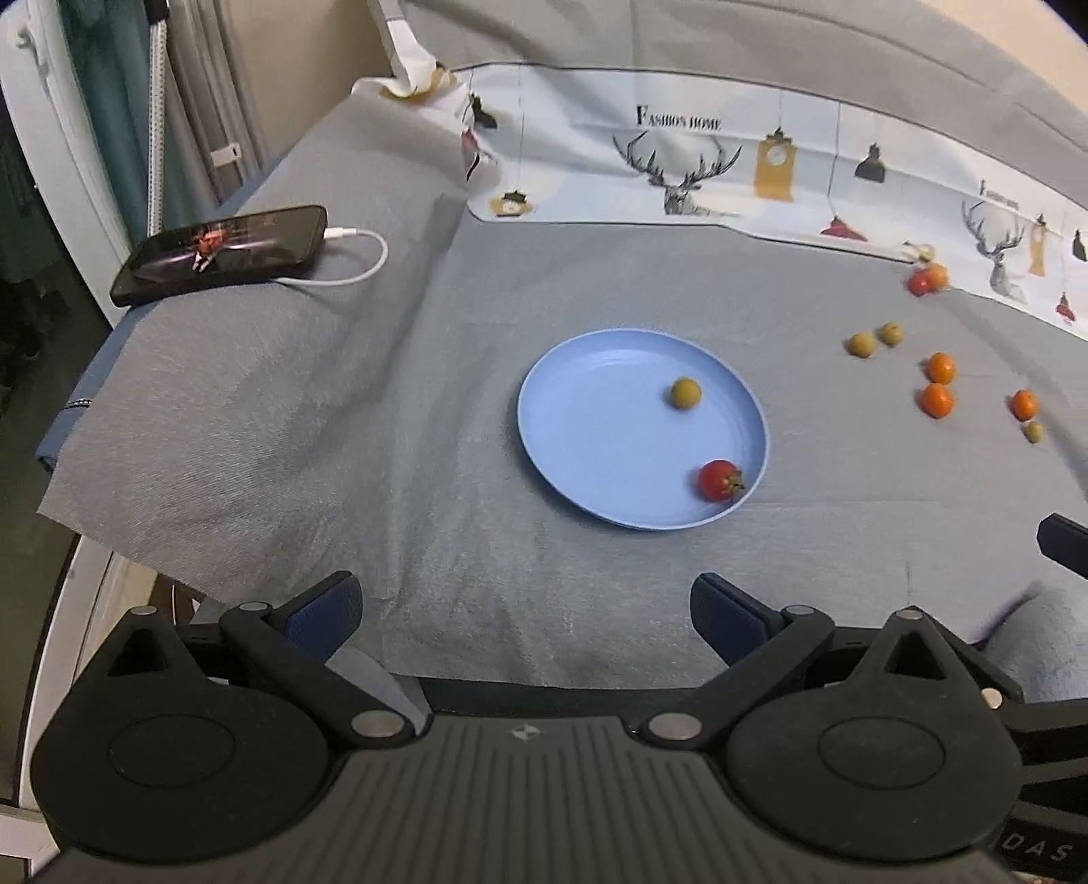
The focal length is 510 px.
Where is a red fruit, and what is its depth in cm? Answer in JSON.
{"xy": [719, 480], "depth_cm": 34.0}
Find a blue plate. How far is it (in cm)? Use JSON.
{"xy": [598, 425], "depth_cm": 39.0}
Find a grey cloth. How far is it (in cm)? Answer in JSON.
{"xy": [266, 440], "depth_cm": 24.3}
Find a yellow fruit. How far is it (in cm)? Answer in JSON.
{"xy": [685, 394], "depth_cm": 39.0}
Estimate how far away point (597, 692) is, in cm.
29.1
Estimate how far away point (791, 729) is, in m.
0.054
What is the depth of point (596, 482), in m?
0.361
